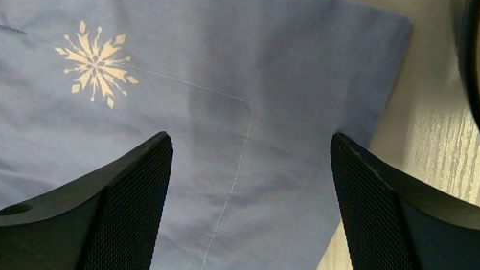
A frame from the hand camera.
Moving the blue cloth at (x=92, y=45) the least distance sideways to touch a side border, which border, right or left, would it touch?
Answer: left
Which way does the blue cloth at (x=92, y=45) travel if it's shoved outward, away from the photo's middle, right or left?
Answer: left
